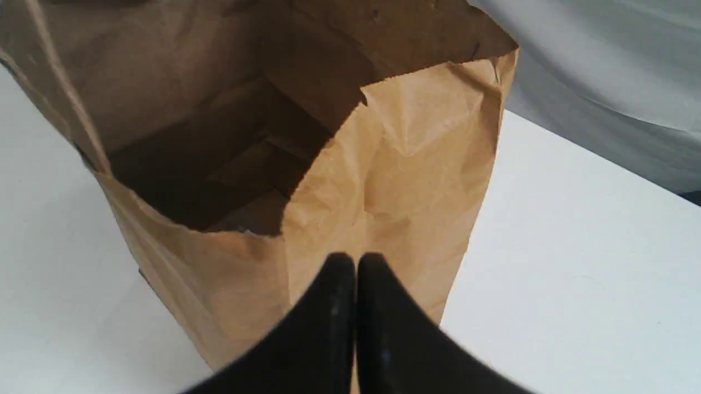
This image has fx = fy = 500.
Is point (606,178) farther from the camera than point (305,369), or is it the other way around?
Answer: point (606,178)
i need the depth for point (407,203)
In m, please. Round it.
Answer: 0.23
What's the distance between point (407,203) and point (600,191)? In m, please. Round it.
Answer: 0.36
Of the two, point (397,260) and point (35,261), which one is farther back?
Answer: point (35,261)
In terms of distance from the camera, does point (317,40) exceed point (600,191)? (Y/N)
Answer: N.
